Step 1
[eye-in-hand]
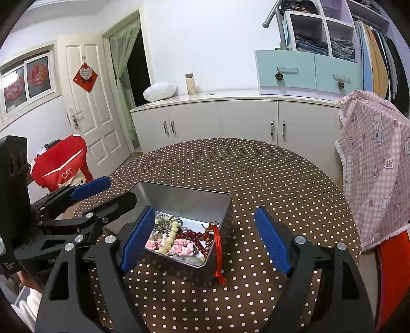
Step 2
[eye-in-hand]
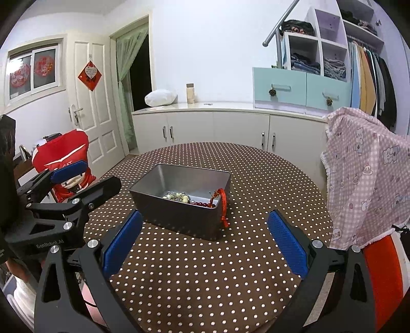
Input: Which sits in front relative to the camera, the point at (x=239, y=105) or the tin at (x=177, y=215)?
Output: The tin at (x=177, y=215)
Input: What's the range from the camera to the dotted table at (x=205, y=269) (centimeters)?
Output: 17.3 centimetres
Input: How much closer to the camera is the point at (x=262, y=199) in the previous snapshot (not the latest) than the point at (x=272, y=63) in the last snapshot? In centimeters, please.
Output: 80.8 centimetres
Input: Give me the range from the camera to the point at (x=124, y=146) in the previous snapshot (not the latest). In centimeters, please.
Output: 217.3 centimetres
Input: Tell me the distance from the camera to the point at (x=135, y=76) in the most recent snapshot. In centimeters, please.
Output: 203.4 centimetres
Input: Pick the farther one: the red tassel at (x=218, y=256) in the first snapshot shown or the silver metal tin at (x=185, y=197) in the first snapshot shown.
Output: The silver metal tin
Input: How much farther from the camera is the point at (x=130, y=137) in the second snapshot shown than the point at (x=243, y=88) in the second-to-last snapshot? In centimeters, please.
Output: 118.6 centimetres
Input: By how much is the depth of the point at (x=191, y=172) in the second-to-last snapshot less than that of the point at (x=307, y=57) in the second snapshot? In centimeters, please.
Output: 53.4 centimetres
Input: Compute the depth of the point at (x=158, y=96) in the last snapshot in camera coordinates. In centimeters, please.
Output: 138.4 centimetres
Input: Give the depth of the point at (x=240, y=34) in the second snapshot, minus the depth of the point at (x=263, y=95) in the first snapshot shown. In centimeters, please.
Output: 17.1 centimetres
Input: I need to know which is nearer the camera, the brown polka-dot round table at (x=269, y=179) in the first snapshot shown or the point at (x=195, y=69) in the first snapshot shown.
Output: The brown polka-dot round table at (x=269, y=179) in the first snapshot shown
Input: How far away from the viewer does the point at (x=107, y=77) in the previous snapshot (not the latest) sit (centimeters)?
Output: 165.7 centimetres
